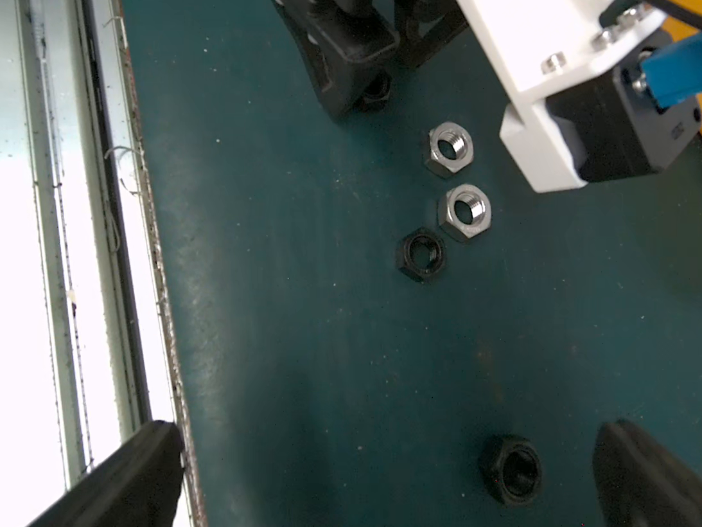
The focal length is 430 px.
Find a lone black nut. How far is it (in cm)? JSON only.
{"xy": [512, 469], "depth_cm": 19.4}
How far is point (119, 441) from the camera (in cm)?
15.9
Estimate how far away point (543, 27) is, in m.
0.129
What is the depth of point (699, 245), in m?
0.270
